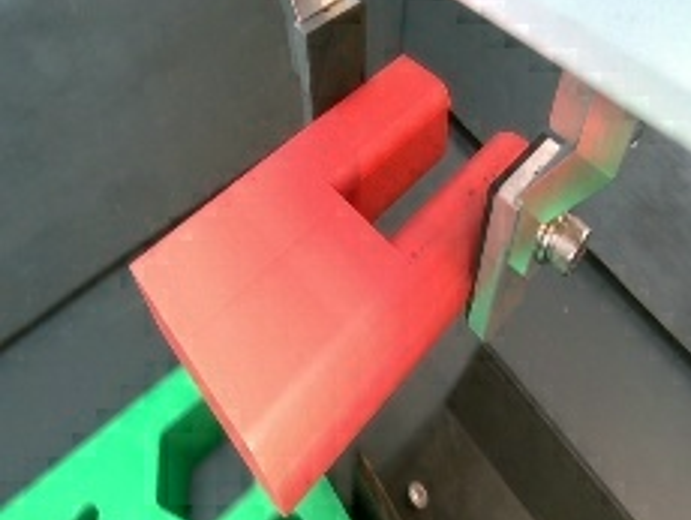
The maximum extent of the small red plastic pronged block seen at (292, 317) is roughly 10.9 centimetres.
